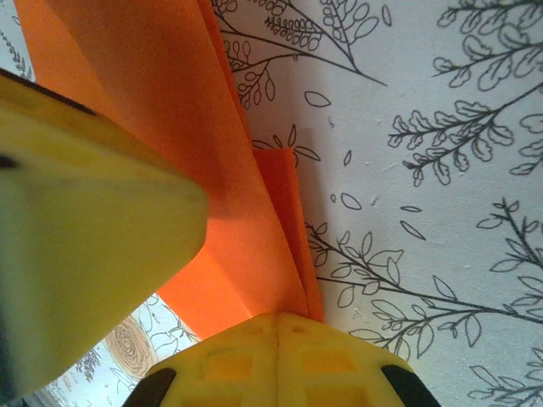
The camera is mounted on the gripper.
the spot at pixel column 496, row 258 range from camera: 0.060m
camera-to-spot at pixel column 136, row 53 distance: 0.091m
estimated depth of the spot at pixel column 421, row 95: 0.061m
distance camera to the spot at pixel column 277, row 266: 0.085m
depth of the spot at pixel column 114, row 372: 0.167m
